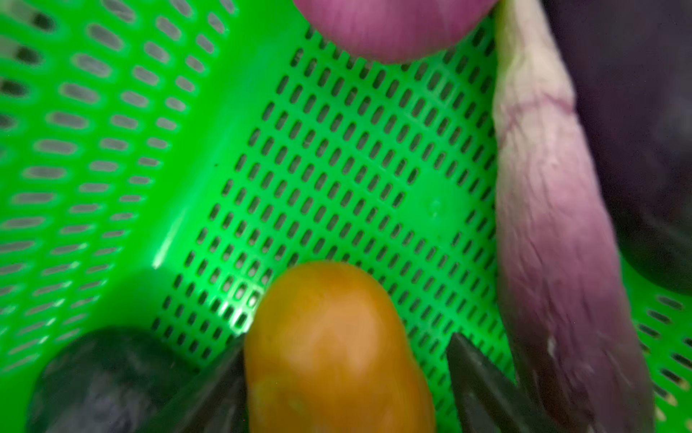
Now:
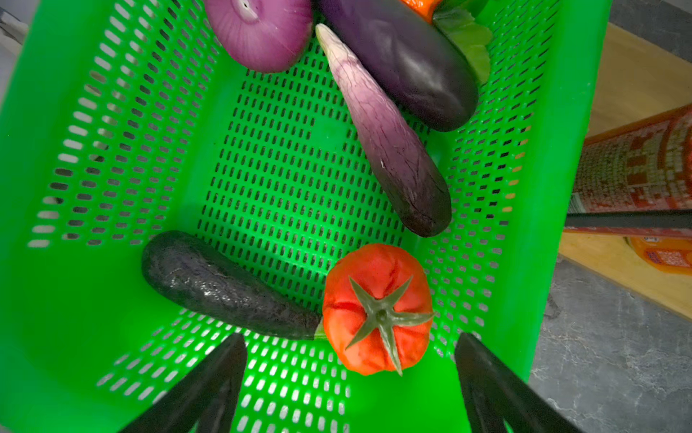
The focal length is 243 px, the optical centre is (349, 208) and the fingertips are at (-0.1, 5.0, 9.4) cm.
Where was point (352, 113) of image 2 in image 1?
[510, 206]
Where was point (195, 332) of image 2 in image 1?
out of view
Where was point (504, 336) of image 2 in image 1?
out of view
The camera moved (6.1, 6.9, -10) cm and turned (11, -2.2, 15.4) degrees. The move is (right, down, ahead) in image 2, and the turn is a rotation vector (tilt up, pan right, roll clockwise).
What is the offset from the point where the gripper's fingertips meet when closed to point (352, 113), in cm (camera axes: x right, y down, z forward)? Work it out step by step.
Same point in image 1: (510, 206)
Lens distortion: small
Without the rotation = (510, 206) rotated by (-11, 2.2, -15.4) degrees = (523, 208)
Disparity in x = 523 - 352 = 171 px
Pixels from centre = 523 - 349 = 174 px
Depth = (focal length * move right - pixels from centre * move ahead) / disparity = (243 * 6.1 - 174 * (-10)) / 171 = (1482.3 - (-1740)) / 171 = 3222.3 / 171 = 18.8 cm
Right of the camera ≈ 0.2 cm
Down from the camera ≈ -6.8 cm
Offset = (right, down, depth) - fingertips = (0.2, -6.8, 18.8) - (-0.1, 5.0, 9.4) = (0.3, -11.8, 9.4) cm
Between the fingers? no
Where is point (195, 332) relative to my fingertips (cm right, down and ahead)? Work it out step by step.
Same point in image 1: out of view, so can't triangulate
Depth by eye ≈ 16.5 cm
Right of the camera ≈ -10.5 cm
Down from the camera ≈ 7.9 cm
Offset = (right, down, depth) - fingertips = (-10.5, 7.9, 16.5) - (-0.1, 5.0, 9.4) = (-10.4, 2.9, 7.1) cm
Between the fingers? no
